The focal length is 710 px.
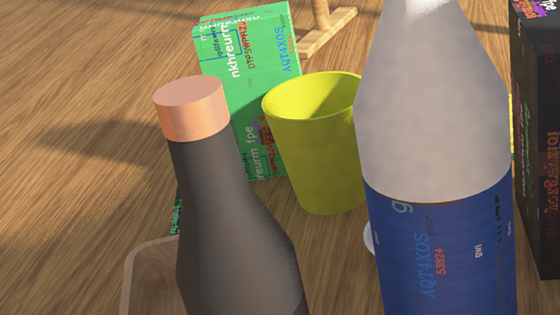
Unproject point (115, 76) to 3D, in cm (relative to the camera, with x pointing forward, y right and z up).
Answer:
(100.8, -23.2, 11.4)

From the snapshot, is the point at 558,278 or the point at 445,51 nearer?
the point at 445,51

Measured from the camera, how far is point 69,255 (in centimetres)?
63.4

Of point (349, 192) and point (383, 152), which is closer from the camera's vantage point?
point (383, 152)

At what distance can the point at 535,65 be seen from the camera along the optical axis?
1.372 feet

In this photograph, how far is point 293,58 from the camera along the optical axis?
2.042 feet

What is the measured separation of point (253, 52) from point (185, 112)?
335 mm

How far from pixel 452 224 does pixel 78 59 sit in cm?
87.5

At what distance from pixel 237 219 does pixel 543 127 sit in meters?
0.217

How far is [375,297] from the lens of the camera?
0.512 metres

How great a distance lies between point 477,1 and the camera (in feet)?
3.242

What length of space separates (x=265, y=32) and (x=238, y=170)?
314mm

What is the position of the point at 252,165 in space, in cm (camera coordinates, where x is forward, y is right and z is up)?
(67.6, -2.6, -0.7)

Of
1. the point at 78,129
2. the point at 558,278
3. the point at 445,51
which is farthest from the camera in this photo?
the point at 78,129

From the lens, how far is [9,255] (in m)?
0.654

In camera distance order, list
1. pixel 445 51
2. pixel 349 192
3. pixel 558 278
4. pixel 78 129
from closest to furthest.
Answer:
pixel 445 51, pixel 558 278, pixel 349 192, pixel 78 129

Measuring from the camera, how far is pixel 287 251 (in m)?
0.339

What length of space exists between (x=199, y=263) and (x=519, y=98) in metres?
0.282

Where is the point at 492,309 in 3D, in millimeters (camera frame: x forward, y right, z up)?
(377, 112, -80)

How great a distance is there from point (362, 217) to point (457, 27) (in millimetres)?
300

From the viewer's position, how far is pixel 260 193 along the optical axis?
2.177ft

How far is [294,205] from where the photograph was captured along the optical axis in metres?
0.635
